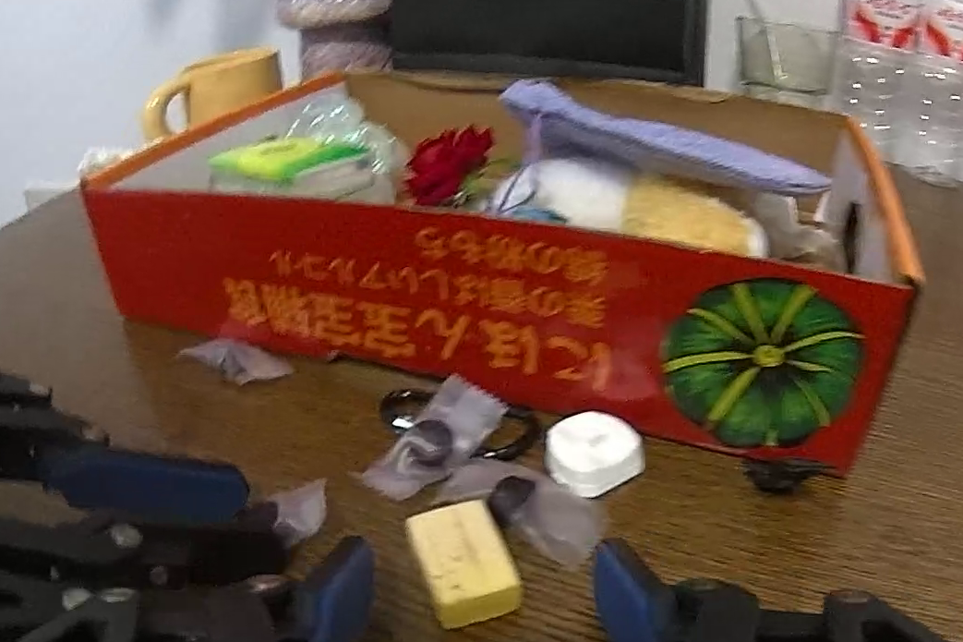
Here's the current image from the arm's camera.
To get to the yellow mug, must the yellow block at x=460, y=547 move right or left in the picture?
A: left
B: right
A

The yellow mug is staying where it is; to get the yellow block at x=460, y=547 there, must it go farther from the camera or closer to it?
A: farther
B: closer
A

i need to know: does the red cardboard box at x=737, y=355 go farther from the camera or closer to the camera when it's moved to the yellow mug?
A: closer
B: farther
B

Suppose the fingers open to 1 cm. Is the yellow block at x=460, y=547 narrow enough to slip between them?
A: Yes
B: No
B

